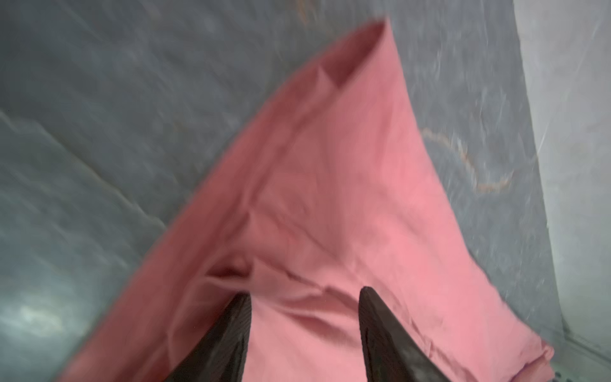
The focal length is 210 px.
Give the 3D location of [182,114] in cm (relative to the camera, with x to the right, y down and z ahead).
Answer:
(-4.6, -2.3, 7.9)

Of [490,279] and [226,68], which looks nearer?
[226,68]

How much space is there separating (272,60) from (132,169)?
2.62 inches

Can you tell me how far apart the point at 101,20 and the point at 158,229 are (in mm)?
65

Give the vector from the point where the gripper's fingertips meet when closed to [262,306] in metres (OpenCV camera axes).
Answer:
(-0.020, 0.005, 0.008)

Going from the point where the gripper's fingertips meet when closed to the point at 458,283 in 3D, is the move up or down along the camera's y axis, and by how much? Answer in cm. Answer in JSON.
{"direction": "down", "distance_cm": 3.9}

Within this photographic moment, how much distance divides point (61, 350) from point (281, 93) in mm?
117

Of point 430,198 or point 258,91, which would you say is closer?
point 258,91

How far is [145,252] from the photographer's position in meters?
0.079

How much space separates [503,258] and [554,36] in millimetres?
217

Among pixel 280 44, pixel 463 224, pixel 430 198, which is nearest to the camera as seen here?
pixel 280 44

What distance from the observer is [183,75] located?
7.7cm

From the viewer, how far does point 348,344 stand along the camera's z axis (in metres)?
0.129

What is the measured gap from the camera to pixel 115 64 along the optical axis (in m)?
0.068

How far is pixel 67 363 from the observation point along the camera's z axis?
0.073 meters

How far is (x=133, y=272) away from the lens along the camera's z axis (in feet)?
0.258

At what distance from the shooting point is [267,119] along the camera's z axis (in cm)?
9.4

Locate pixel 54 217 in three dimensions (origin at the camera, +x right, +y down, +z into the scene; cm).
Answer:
(-7.9, 1.0, 6.7)

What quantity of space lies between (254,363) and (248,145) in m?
0.101

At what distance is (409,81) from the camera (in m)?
0.133

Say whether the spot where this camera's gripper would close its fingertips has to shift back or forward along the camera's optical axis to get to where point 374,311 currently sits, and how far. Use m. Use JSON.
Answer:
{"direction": "back", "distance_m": 0.017}

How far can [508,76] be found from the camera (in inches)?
7.62

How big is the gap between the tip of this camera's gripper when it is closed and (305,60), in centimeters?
10.3

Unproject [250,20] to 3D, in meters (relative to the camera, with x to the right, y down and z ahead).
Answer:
(-0.022, -0.061, 0.085)

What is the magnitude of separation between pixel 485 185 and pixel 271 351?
8.78 inches

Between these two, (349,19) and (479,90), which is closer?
(349,19)

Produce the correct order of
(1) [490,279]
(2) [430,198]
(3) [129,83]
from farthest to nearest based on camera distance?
(1) [490,279] > (2) [430,198] > (3) [129,83]
